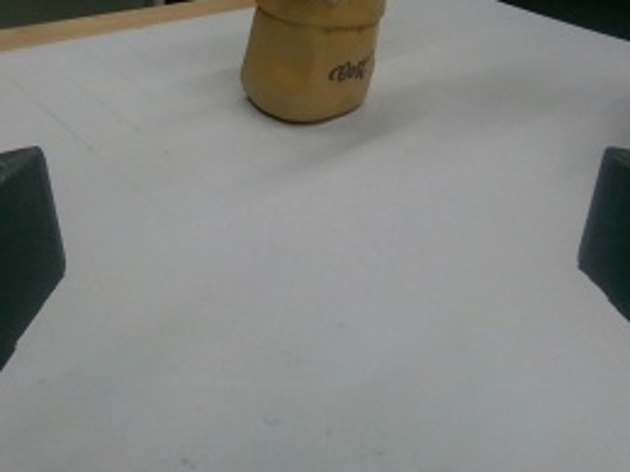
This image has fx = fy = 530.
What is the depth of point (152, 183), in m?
0.258
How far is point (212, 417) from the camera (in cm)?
16.2
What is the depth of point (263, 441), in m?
0.157
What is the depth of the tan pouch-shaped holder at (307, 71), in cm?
31.4
